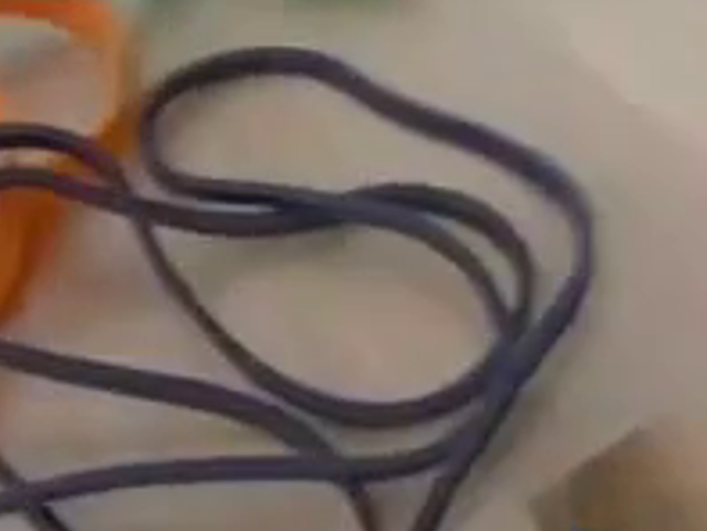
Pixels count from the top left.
Give the depth of the point at x=331, y=77 relative to the camera. Give it in cm. -> 15.5 centimeters
What depth does the camera see the point at x=360, y=249 at, in cm? -> 13.8 centimeters
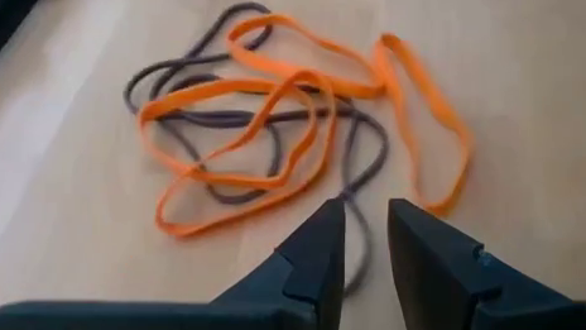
Give the depth of the point at x=481, y=122 relative to the camera. Give it in cm. -> 14.3 centimeters
What depth does the camera see the point at x=65, y=297 at, in cm? -> 14.6 centimeters
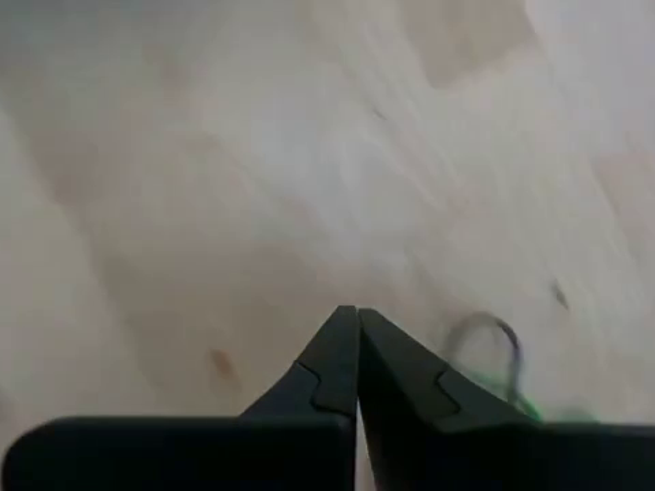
Give the depth of the point at x=19, y=385 relative to the camera. Give it in cm. -> 15.2 centimeters
What depth does the camera see the point at x=88, y=41 at, in cm? -> 15.6 centimeters
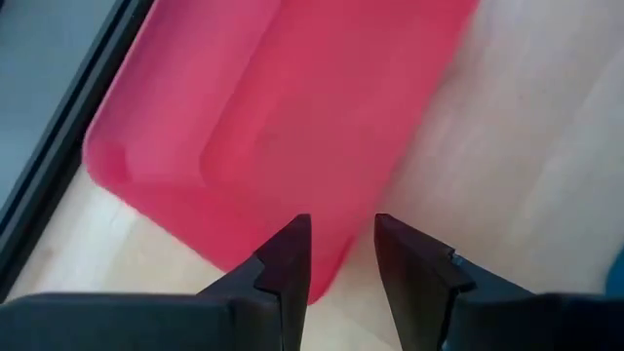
Give the depth of the point at x=217, y=27 relative to the camera. Give it in cm. -> 17.3 centimeters
What depth does the camera see the point at x=93, y=224 at, in cm? -> 21.4 centimeters
